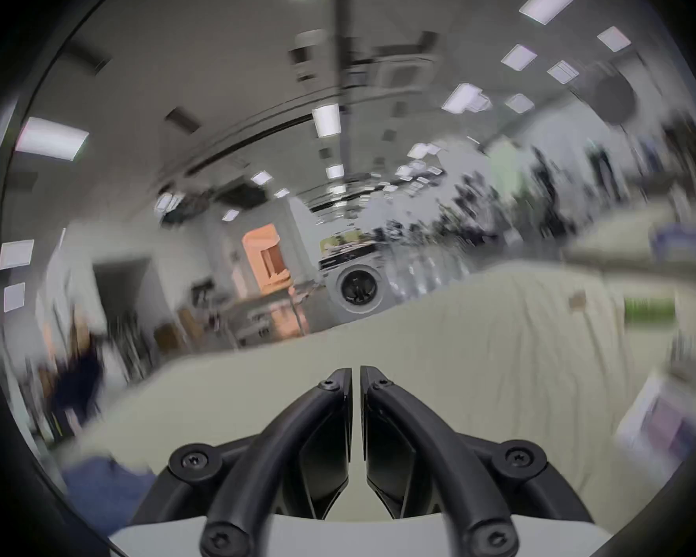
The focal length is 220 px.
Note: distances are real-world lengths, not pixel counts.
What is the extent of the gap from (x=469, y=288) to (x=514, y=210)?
5.749 m

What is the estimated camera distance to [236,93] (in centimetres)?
369.5

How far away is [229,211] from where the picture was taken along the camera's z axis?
6.921 metres

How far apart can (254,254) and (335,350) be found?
23.916 feet

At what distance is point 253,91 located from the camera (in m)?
3.877

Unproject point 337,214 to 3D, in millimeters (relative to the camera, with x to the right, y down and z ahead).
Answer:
(-465, -2720, 9239)

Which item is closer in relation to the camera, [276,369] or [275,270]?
[276,369]

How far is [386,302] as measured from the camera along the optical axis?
216.7 cm

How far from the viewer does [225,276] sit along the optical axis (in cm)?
626.9

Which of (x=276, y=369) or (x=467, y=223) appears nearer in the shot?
(x=276, y=369)

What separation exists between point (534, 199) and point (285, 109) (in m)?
6.723

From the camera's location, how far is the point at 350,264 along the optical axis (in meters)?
2.102

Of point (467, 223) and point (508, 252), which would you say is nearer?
point (508, 252)

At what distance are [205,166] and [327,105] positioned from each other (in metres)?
2.976

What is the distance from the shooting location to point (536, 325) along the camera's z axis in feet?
1.416

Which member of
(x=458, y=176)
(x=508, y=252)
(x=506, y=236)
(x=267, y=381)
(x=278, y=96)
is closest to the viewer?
(x=267, y=381)

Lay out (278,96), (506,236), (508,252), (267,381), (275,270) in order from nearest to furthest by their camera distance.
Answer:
1. (267,381)
2. (508,252)
3. (506,236)
4. (278,96)
5. (275,270)

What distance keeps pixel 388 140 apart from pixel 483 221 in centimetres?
641.7

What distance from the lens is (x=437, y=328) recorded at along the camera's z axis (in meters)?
0.645

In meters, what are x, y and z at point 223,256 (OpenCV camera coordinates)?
(-3.857, -0.667, 6.199)

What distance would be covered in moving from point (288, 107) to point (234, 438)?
6.932 metres

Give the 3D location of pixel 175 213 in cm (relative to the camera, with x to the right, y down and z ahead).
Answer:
(-484.7, -175.7, 486.3)

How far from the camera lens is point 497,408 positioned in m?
0.286
